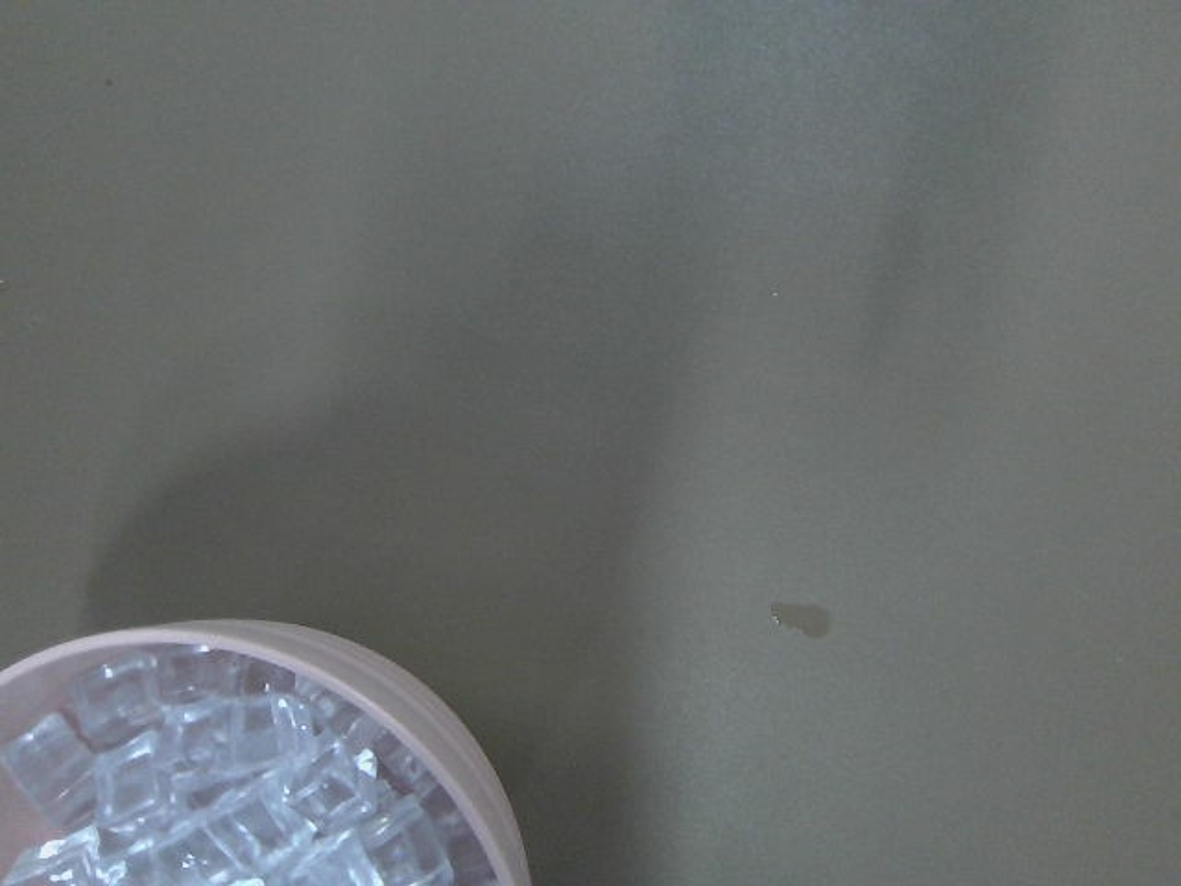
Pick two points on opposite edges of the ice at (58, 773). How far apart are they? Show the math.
True size ≈ 3.4 cm
Opposite edges: (26, 733), (91, 813)
Size in pixels = √((91 - 26)² + (813 - 733)²) = 103 px
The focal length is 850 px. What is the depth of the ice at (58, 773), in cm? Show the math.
Distance from the camera = focal length · true size / size in pixels = 850 · 3.4 / 103 = 28.1 cm
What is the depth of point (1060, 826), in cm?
30.8
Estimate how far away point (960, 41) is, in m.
0.292
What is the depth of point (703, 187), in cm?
30.4
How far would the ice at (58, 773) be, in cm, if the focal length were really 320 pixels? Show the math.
Distance from the camera = focal length · true size / size in pixels = 320 · 3.4 / 103 = 10.6 cm
